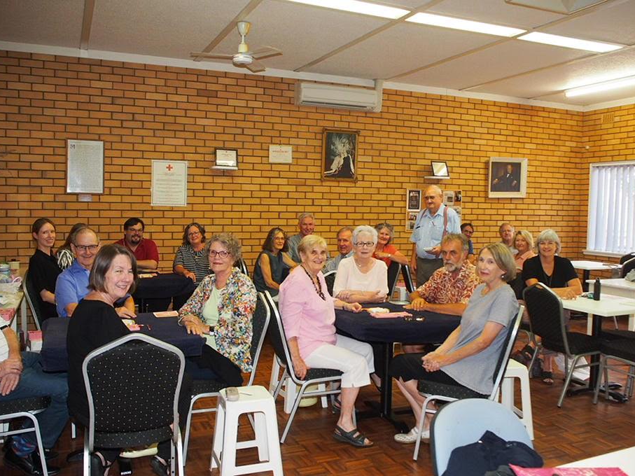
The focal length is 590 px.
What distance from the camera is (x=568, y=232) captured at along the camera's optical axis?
9.30m

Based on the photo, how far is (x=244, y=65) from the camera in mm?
5276

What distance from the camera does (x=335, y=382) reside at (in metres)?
4.48

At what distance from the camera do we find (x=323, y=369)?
3.71 meters

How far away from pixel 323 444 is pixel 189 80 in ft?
14.8

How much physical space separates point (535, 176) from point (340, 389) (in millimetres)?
6231

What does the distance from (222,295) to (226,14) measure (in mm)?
2605

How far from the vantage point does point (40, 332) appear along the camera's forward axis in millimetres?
3649

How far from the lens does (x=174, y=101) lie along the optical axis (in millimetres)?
6634

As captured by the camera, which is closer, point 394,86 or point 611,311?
point 611,311

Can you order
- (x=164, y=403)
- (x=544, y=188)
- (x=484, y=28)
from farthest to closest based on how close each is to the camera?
(x=544, y=188) → (x=484, y=28) → (x=164, y=403)

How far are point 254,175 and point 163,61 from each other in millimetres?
1640

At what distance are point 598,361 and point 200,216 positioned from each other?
439 cm

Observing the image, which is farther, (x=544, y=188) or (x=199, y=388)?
(x=544, y=188)

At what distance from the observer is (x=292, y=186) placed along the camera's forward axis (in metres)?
7.31

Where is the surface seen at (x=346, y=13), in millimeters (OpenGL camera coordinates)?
(239, 1869, -4887)

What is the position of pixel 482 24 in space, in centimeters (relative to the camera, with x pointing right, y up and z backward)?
(145, 188, -515)

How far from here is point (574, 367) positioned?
451cm

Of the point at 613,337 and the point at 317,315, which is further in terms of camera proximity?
the point at 613,337

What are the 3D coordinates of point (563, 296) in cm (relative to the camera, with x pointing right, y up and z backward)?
(210, -50, -501)

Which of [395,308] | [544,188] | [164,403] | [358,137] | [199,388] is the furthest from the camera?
[544,188]

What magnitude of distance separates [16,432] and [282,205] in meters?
4.56

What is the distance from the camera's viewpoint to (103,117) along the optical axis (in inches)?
250
